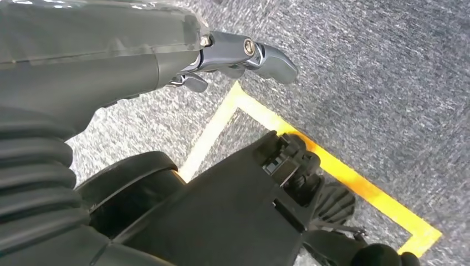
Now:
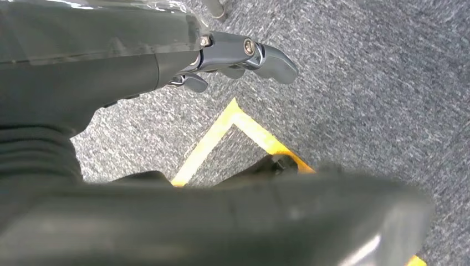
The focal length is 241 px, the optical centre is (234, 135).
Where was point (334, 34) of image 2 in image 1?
[335, 5]
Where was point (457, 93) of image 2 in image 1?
[469, 56]
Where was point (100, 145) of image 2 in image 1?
[108, 139]
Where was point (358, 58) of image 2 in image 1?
[363, 28]
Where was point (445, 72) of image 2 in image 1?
[456, 34]
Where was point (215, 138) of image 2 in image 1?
[221, 123]
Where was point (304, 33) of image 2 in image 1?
[303, 7]
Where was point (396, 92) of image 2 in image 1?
[404, 61]
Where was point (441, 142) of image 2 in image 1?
[454, 109]
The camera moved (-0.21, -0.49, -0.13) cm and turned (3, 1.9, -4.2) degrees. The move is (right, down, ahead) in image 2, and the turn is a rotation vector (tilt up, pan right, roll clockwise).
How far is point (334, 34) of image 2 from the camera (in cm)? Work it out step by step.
Match in image 1: (335, 5)
Lens distortion: small
Without the rotation = (335, 5) rotated by (-3, -1.9, 4.2) degrees = (332, 30)
Parallax in y = 30 - 34 = -4 px, too small to triangulate
Depth by eye ~ 26.5 cm
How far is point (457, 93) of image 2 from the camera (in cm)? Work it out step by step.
Match in image 1: (469, 56)
Lens distortion: small
Without the rotation = (469, 56) rotated by (-3, -1.9, 4.2) degrees = (455, 88)
Parallax in y = 88 - 93 = -5 px, too small to triangulate
Depth by eye ~ 23.4 cm
